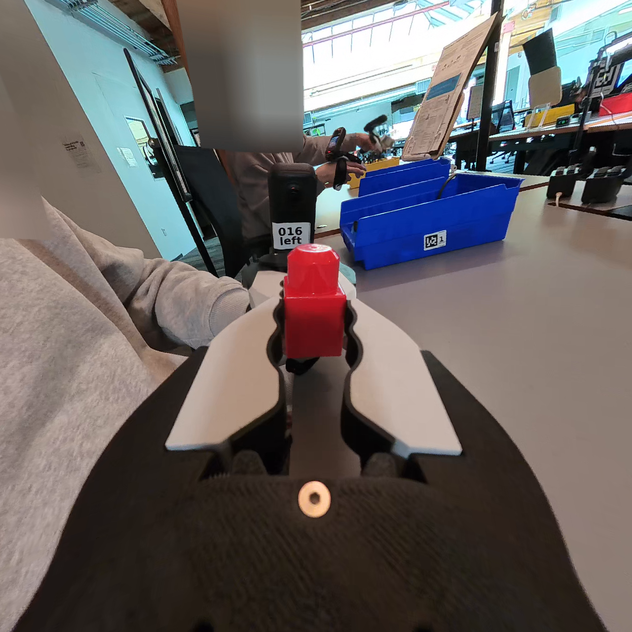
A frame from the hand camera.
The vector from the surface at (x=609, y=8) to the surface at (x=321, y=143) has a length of 7093 mm.
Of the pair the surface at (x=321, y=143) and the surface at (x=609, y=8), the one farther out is the surface at (x=609, y=8).
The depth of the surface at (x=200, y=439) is 64 mm.
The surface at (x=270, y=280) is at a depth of 212 mm.
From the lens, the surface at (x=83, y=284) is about 300 mm away.
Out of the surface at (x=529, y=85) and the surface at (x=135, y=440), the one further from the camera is the surface at (x=529, y=85).
